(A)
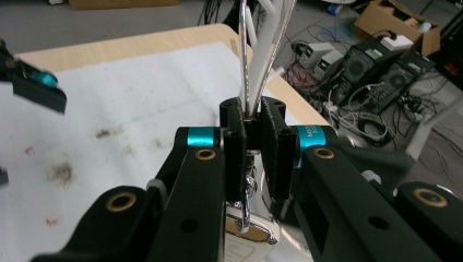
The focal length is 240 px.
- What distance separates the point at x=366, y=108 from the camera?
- 1.51m
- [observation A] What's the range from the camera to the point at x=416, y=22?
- 1.96m
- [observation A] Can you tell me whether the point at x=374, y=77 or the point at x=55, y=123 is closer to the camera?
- the point at x=55, y=123
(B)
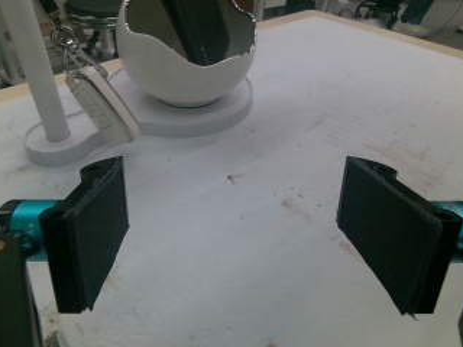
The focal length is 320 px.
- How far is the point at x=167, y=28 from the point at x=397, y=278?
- 0.29m
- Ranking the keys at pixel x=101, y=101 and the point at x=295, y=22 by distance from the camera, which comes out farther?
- the point at x=295, y=22
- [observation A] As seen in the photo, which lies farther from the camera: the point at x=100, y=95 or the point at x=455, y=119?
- the point at x=455, y=119
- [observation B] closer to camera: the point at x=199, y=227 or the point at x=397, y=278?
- the point at x=397, y=278
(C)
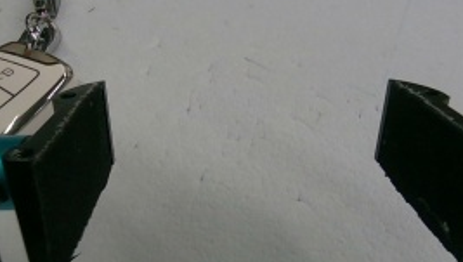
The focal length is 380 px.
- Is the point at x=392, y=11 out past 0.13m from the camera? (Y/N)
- Y
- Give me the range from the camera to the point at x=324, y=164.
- 0.15m
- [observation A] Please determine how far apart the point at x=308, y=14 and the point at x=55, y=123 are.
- 2.49m
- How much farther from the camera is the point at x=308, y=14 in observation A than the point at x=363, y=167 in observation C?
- 2.15m
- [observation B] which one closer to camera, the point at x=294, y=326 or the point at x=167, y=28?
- the point at x=294, y=326
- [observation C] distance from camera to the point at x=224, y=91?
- 0.17m
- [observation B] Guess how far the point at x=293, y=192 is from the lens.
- 0.26m
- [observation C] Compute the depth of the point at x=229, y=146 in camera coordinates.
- 0.15m
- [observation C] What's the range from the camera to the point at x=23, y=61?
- 0.14m
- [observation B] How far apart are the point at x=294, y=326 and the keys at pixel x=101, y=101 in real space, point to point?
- 0.20m
